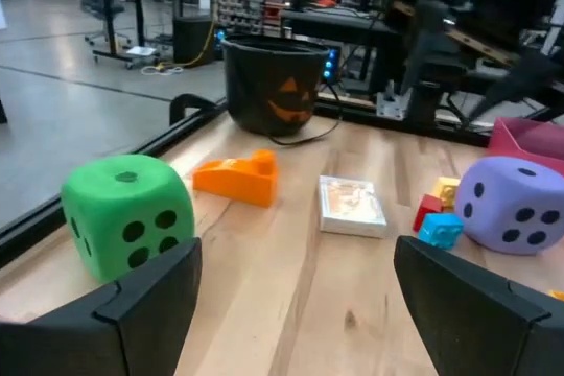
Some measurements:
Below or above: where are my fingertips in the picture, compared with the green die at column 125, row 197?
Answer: Below.
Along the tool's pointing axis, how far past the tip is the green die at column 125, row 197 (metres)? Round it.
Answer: 0.12
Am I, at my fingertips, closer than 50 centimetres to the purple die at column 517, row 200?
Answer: Yes.
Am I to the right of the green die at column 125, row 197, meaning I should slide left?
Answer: Yes.
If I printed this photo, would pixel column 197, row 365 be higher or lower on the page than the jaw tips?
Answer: Lower.
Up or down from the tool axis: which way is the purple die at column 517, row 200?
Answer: down
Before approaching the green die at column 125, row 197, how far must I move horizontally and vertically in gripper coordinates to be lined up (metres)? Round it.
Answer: left 0.11, down 0.03
